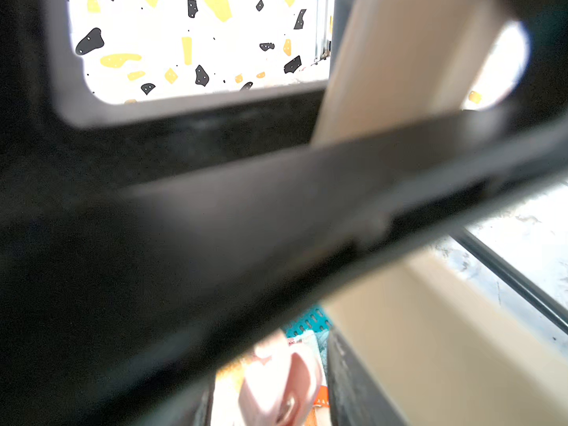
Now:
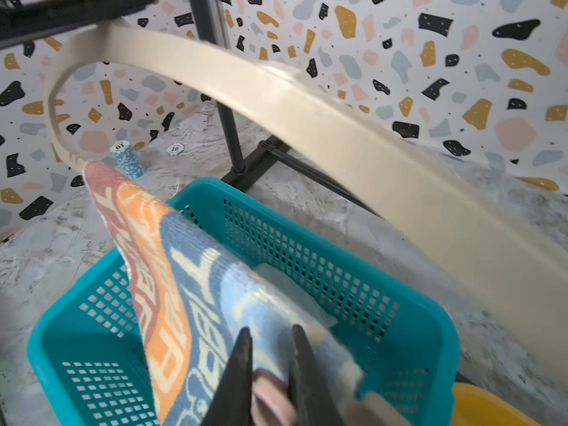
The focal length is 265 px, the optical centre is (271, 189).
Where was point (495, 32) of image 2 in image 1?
out of view
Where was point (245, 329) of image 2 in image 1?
moved
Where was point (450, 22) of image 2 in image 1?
out of view
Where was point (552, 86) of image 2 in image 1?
out of view
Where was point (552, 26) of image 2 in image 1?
out of view
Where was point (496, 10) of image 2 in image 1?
out of view
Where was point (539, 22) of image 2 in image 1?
out of view
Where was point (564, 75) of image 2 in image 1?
out of view
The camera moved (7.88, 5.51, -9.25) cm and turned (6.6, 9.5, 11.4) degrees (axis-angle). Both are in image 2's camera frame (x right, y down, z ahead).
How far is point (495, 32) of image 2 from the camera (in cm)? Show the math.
Match in image 1: out of view, so can't triangulate
Depth ≈ 39.8 cm
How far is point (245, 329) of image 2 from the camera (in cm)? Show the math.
Match in image 1: it moved, so can't triangulate
Depth ≈ 9.0 cm
